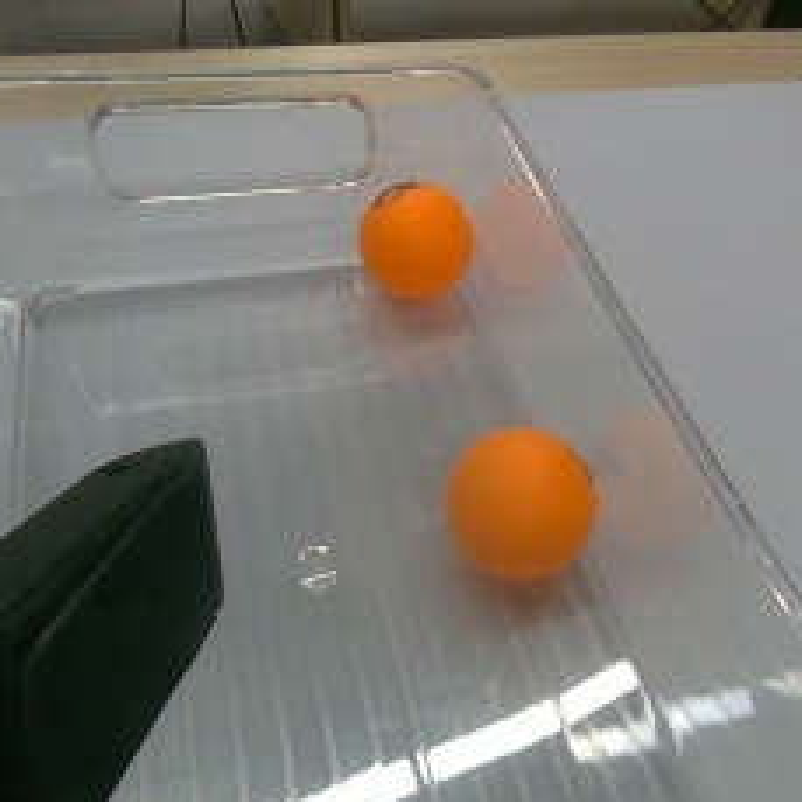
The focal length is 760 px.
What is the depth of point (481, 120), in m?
0.242
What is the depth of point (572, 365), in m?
0.274
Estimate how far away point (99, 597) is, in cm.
6.7
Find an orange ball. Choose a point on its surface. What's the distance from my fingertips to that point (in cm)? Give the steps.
Where the fingertips would meet: pixel (555, 471), depth ≈ 11.4 cm
Orange ball: pixel (520, 499), depth ≈ 18.8 cm
Ahead = object depth − fingertip depth = 18.8 − 11.4 = 7.4 cm
Right of the fingertips ≈ -0.2 cm
Down from the fingertips ≈ 1.2 cm
Total distance = √(ahead² + right² + down²) = √(7.4² + (-0.2)² + 1.2²) = 7.5 cm
